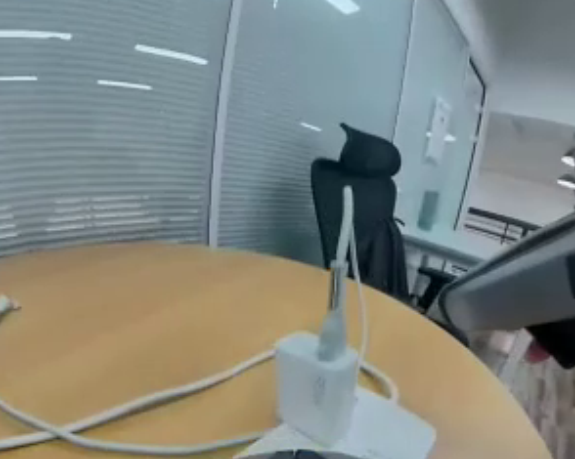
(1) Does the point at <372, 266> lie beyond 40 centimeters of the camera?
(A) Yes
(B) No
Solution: A
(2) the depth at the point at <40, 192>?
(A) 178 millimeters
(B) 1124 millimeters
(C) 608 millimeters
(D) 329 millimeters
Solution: C
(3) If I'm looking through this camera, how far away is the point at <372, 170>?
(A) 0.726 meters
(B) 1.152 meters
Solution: B
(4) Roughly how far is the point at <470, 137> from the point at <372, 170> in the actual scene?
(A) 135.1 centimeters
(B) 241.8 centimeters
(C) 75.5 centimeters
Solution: B
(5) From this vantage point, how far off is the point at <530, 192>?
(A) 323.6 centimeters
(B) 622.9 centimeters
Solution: A
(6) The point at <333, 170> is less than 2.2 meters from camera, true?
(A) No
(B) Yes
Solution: B
